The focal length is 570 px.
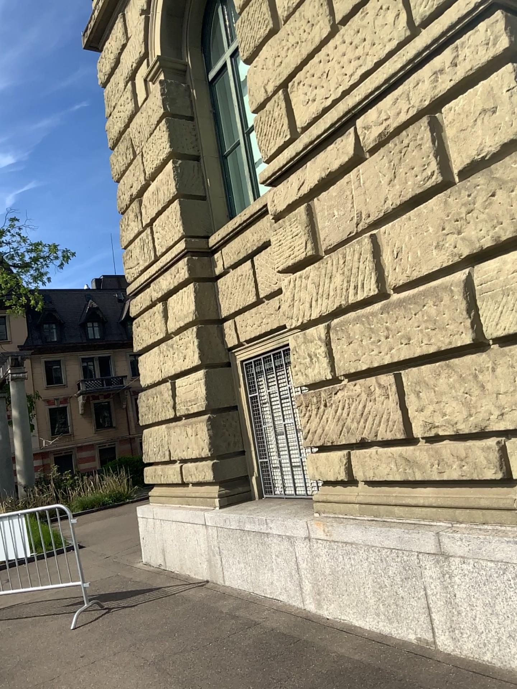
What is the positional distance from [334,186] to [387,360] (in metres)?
1.42

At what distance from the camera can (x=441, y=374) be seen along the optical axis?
3.55m

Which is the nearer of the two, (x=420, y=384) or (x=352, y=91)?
(x=420, y=384)

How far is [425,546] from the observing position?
11.6 ft

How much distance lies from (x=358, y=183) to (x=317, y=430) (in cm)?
192

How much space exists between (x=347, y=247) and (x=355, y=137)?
30.9 inches

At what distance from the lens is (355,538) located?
405 centimetres

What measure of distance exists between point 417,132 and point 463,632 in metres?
3.04

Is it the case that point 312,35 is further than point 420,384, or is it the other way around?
point 312,35

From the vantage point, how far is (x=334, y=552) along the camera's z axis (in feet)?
13.8

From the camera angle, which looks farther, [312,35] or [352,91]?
[312,35]

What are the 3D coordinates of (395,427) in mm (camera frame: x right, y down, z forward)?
(939, 616, 3889)

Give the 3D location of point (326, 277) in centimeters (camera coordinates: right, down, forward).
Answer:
(54, -47, 449)

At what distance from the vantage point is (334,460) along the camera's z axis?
444 centimetres

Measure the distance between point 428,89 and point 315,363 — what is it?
2114mm

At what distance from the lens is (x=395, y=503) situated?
393 centimetres

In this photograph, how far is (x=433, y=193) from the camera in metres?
3.58

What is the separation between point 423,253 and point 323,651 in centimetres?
270

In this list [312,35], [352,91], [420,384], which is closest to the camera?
[420,384]

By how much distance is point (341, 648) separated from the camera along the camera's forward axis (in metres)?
3.81

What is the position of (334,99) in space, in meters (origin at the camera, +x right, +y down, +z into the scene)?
(0.57, -1.78, 4.30)

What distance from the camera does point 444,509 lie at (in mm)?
3572

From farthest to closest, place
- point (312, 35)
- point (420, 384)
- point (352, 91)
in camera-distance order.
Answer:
point (312, 35) > point (352, 91) > point (420, 384)
